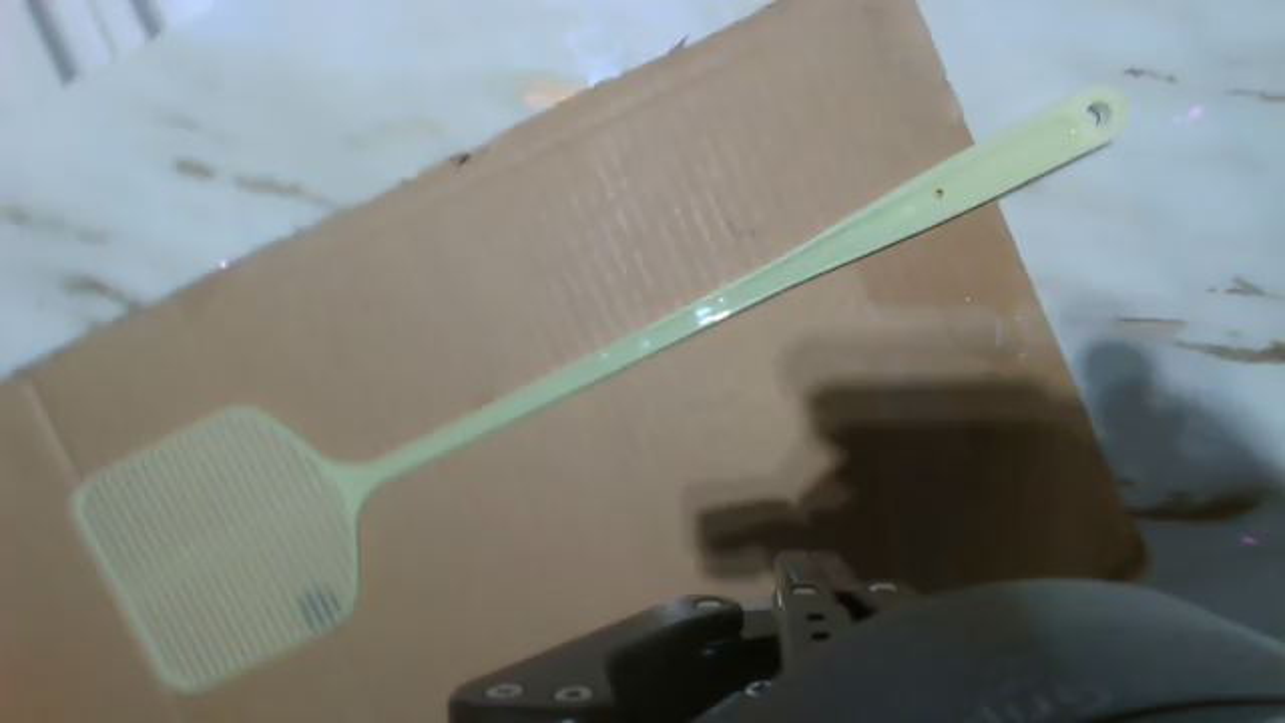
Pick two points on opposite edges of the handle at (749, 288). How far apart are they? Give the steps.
Physical size ≈ 36.3 cm
Edges: (357, 485), (1124, 101)
Size in the image = √((1124 - 357)² + (485 - 101)²) = 858 px
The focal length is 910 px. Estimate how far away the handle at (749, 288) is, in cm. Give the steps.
Distance = focal length × physical size / size in the image = 910 × 36.3 / 858 = 38.5 cm
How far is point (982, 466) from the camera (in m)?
0.388
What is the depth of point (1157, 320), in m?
0.379
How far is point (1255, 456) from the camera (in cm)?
38.3
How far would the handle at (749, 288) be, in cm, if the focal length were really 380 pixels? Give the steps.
Distance = focal length × physical size / size in the image = 380 × 36.3 / 858 = 16.1 cm
